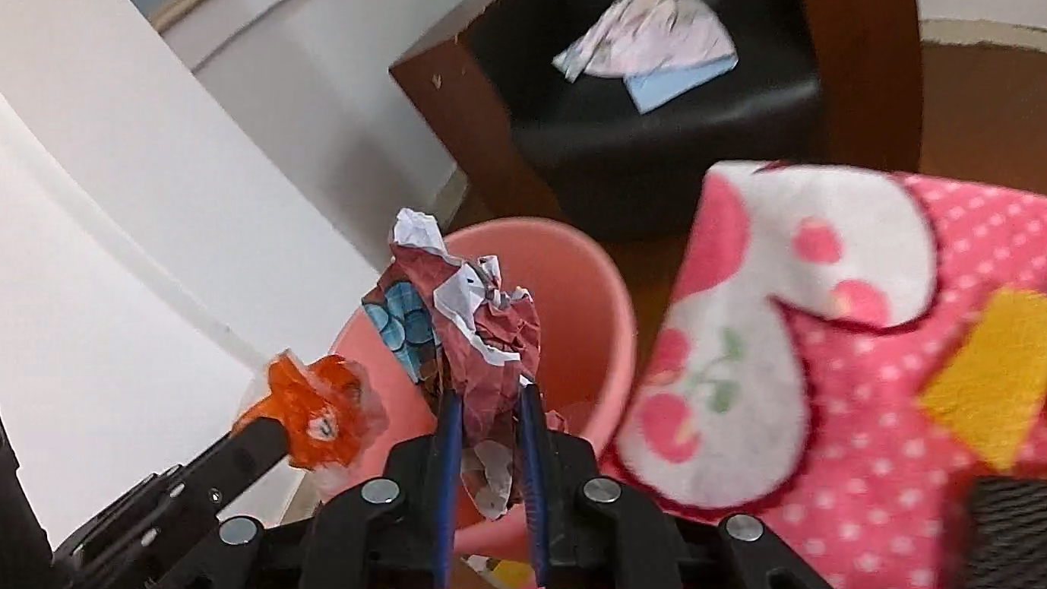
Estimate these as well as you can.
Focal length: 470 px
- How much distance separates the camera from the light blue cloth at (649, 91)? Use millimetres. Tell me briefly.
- The light blue cloth at (649, 91) sits about 653 millimetres away.
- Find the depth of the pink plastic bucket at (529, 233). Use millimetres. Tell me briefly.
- Its depth is about 305 millimetres.
